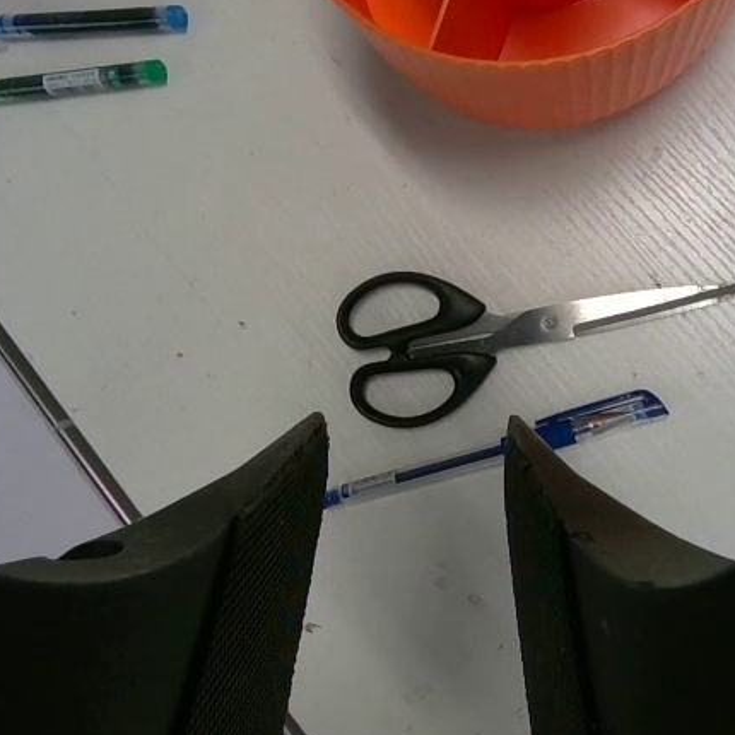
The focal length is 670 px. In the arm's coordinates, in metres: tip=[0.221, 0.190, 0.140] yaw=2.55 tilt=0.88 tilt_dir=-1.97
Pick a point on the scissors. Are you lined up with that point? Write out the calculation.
Scissors: pixel (460, 342)
Going straight down, the gripper lands at: (498, 389)
Offset right in the picture ≈ -0.015 m
Offset up in the picture ≈ 0.019 m
Picture right, in the arm's axes = (cos(yaw), sin(yaw)) = (cos(2.55), sin(2.55)) = (-0.830, 0.558)
Picture up, in the arm's axes = (-sin(yaw), cos(yaw)) = (-0.558, -0.830)
Move = offset right * picture right + offset up * picture up = -0.015 * (-0.830, 0.558) + 0.019 * (-0.558, -0.830) = (0.002, -0.024) m
New position = tip + move = (0.221, 0.190) + (0.002, -0.024) = (0.223, 0.166) m
Distance to move = sqrt(0.002^2 + (-0.024)^2) = 0.024 m
Lined up (within 0.02 m)? 0.024 >= 0.02, so no
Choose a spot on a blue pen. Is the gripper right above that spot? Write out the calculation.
Blue pen: pixel (635, 407)
Going straight down, the gripper lands at: (498, 389)
Offset right in the picture ≈ 0.054 m
Offset up in the picture ≈ -0.006 m
Picture right, in the arm's axes = (cos(yaw), sin(yaw)) = (cos(2.55), sin(2.55)) = (-0.830, 0.558)
Picture up, in the arm's axes = (-sin(yaw), cos(yaw)) = (-0.558, -0.830)
Move = offset right * picture right + offset up * picture up = 0.054 * (-0.830, 0.558) + (-0.006) * (-0.558, -0.830) = (-0.041, 0.035) m
New position = tip + move = (0.221, 0.190) + (-0.041, 0.035) = (0.180, 0.225) m
Distance to move = sqrt((-0.041)^2 + 0.035^2) = 0.054 m
Lined up (within 0.02 m)? 0.054 >= 0.02, so no
